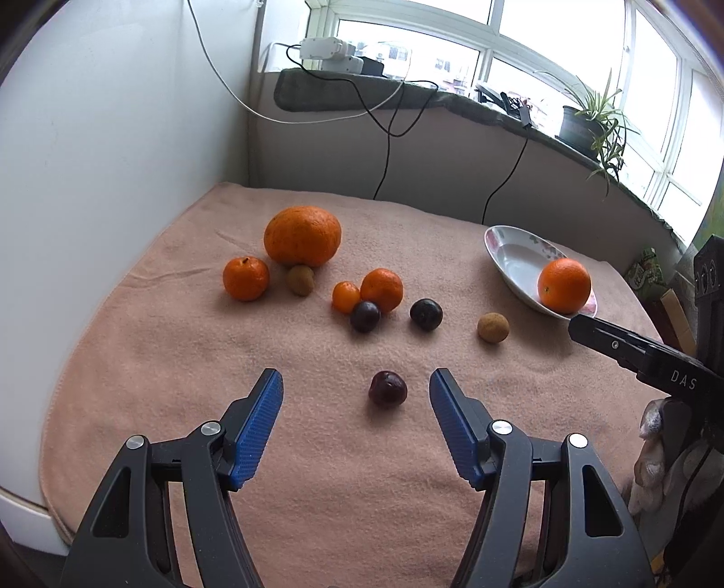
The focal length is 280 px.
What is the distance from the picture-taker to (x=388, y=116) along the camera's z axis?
0.41 metres

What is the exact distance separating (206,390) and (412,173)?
0.49 m

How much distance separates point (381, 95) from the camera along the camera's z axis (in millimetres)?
388

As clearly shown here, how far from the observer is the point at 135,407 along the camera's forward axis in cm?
13.3

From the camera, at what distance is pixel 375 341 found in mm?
212

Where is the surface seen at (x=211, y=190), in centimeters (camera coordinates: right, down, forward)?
(-21.8, -16.6, 35.5)

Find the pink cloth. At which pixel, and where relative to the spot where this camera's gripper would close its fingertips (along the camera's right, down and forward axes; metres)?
(180,361), offset (-0.127, 0.009, 0.038)

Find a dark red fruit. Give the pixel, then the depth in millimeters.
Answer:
(386,389), 165 millimeters

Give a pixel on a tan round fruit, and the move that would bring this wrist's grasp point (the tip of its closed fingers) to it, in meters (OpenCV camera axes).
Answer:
(492, 328), offset (0.117, -0.011, 0.088)

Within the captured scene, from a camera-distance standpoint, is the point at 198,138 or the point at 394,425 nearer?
the point at 394,425

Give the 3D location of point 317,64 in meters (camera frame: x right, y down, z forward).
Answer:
(-0.080, -0.480, 0.410)

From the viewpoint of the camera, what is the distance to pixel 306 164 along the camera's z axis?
1.591 feet

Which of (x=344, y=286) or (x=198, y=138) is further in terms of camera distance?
(x=198, y=138)

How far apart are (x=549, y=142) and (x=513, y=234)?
1.010ft

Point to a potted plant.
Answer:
(583, 121)

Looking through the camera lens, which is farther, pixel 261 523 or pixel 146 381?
pixel 146 381

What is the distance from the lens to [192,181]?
30.3 centimetres

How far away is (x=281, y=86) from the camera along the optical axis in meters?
0.37

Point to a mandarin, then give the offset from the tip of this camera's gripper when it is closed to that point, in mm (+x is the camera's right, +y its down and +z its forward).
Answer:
[245,278], offset (-88, -52, 80)

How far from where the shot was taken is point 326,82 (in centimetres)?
37.3

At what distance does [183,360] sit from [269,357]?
66 mm

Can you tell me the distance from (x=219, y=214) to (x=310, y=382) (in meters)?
0.26
